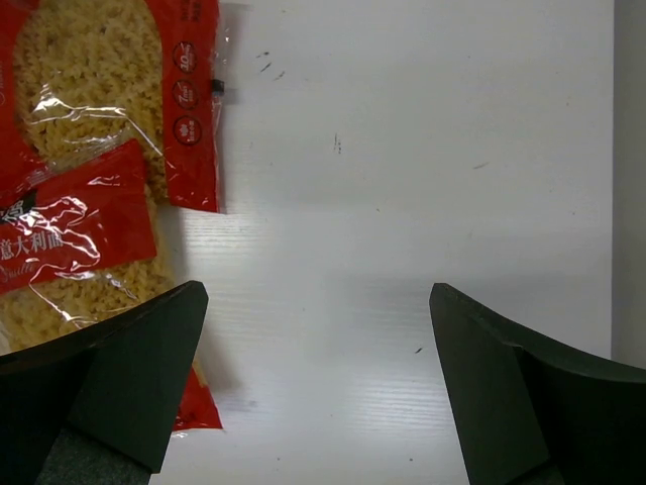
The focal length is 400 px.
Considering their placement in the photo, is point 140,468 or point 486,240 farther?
point 486,240

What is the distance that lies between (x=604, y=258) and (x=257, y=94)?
324 mm

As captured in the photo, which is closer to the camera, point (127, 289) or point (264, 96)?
point (127, 289)

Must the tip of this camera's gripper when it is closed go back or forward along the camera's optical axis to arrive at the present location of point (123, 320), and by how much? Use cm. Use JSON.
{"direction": "back", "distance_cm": 4.7}

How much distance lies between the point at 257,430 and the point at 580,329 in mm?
285

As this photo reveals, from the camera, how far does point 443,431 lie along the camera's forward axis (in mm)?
331

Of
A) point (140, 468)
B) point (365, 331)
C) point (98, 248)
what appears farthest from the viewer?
point (365, 331)

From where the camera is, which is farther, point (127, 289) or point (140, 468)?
point (127, 289)

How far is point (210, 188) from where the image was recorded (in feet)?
1.032

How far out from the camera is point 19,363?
74 mm

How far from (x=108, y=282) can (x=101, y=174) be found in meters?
0.078

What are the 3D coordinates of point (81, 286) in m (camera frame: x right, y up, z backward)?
(-0.177, -0.033, -0.277)

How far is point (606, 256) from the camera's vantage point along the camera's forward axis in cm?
33.3

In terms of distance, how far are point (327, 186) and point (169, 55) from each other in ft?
0.501

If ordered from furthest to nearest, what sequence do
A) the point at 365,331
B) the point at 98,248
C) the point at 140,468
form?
1. the point at 365,331
2. the point at 98,248
3. the point at 140,468

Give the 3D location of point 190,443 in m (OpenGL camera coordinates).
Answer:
(-0.119, -0.170, -0.328)

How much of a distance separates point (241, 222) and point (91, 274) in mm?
115

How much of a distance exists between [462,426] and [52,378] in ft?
0.337

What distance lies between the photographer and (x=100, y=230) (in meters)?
0.280

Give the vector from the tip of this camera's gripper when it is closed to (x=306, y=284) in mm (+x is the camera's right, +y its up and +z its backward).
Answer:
(-16, -18, -181)

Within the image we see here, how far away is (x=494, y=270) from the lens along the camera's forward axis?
33.2 centimetres

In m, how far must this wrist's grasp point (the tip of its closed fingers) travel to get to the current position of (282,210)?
0.190

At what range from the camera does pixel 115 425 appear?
0.090 metres

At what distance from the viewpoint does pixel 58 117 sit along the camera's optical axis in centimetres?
28.6

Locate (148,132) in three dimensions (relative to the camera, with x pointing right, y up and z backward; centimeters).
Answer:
(-13.5, 7.9, -29.0)

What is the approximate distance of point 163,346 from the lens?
4.51 inches

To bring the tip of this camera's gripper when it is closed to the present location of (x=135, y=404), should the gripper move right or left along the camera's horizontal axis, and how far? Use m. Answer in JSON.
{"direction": "left", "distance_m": 0.044}
